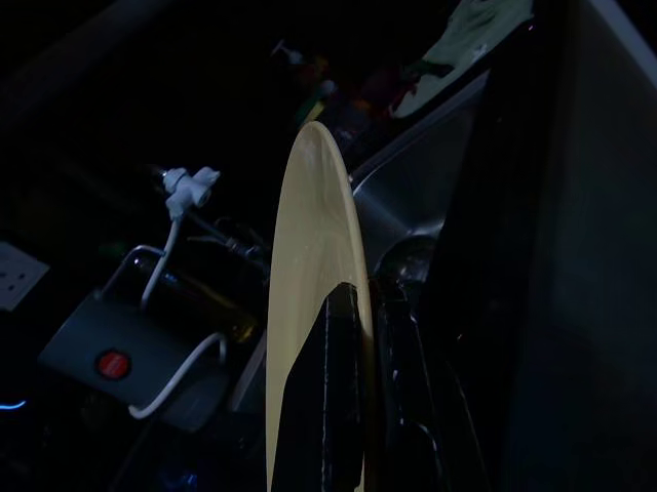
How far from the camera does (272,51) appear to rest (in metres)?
0.968

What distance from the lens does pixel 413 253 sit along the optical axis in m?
0.686

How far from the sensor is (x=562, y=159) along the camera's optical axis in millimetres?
476

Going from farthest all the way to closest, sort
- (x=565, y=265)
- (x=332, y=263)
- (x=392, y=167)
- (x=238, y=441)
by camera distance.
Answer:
1. (x=392, y=167)
2. (x=238, y=441)
3. (x=565, y=265)
4. (x=332, y=263)

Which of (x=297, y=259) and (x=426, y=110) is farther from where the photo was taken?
(x=426, y=110)

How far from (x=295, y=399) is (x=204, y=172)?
55.5 cm

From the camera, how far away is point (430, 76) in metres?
0.750

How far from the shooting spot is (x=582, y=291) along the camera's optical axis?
41.8cm

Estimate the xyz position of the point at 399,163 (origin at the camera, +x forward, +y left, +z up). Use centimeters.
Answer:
(77.5, -12.9, 14.9)

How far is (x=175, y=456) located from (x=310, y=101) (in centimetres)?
74.3

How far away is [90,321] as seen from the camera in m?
0.549

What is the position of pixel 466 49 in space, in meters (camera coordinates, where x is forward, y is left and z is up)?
(0.670, -0.219, 0.312)

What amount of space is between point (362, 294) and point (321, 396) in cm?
2.5

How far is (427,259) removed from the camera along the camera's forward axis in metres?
0.674

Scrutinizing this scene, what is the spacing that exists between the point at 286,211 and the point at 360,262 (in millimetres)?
157

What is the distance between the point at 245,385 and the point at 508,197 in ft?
1.561

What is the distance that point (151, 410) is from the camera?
0.568m

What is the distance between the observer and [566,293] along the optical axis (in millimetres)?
399

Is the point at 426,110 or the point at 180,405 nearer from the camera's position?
the point at 180,405

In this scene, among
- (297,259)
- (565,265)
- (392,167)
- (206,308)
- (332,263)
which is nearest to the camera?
(332,263)

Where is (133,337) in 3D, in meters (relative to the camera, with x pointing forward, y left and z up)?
(0.571, 0.268, -0.128)

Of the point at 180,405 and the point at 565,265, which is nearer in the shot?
the point at 565,265

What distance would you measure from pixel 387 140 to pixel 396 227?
0.552ft
